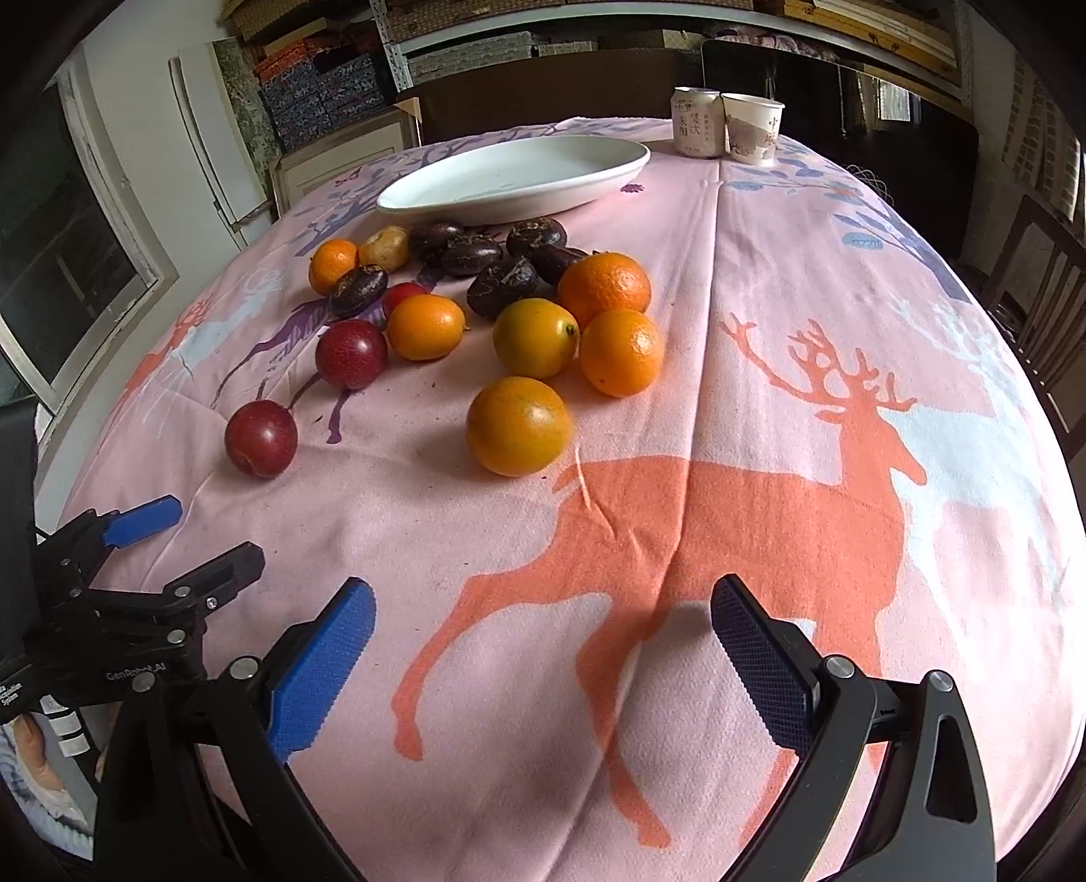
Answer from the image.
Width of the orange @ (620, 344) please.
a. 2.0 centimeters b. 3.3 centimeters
b
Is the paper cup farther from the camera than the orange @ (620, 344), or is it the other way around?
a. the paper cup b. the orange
a
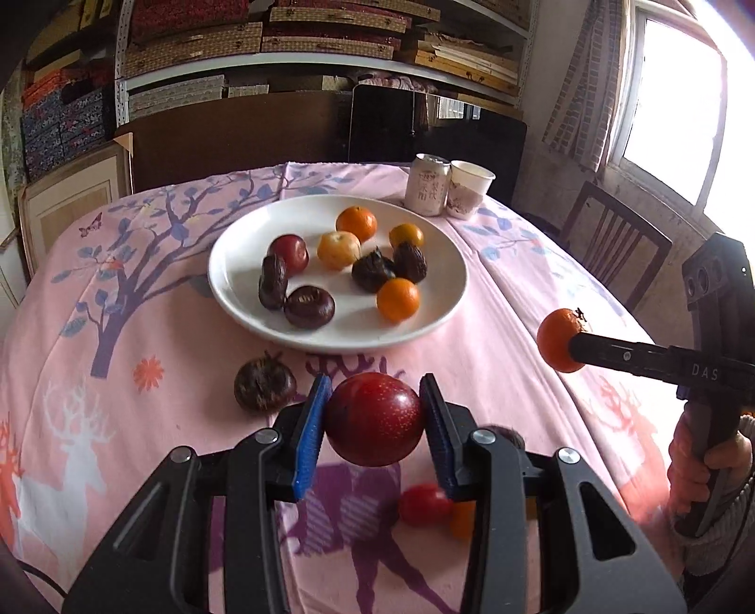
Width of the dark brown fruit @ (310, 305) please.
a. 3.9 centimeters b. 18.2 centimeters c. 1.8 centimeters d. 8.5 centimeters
a
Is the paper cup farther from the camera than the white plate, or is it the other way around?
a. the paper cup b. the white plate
a
